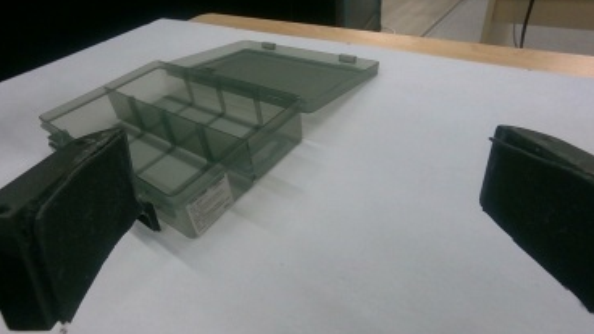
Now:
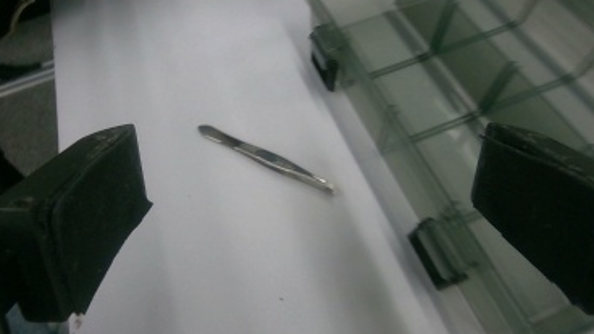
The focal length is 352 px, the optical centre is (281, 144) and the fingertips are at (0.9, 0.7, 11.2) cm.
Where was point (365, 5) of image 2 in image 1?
[96, 123]
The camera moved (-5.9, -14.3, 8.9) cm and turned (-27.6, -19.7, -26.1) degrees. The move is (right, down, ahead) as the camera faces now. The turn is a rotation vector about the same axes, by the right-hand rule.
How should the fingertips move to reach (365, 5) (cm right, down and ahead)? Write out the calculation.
Same point in image 1: (96, 123)
Lens distortion: small
Without the rotation = (96, 123) rotated by (27.6, 19.7, 26.1) degrees = (279, -115)
Shift in y = -115 - 5 = -120 px
Pixels from centre = -115 - 144 = -259 px
Depth = (focal length * move down - pixels from centre * move ahead) / shift = (352 * (-14.3) - (-259) * 8.9) / (-120) = (-5033.6 - (-2305.1)) / (-120) = -2728.5 / (-120) = 22.7 cm
Right of the camera = (x - centre x) * depth / focal length = (365 - 281) * 22.7 / 352 = 5.4 cm
Down from the camera = (y - centre y) * depth / focal length = (5 - 144) * 22.7 / 352 = -9.0 cm
Offset = (right, down, depth) - fingertips = (5.4, -9.0, 22.7) - (0.9, 0.7, 11.2) = (4.5, -9.7, 11.5) cm
Would the fingertips close on that exact spot? no
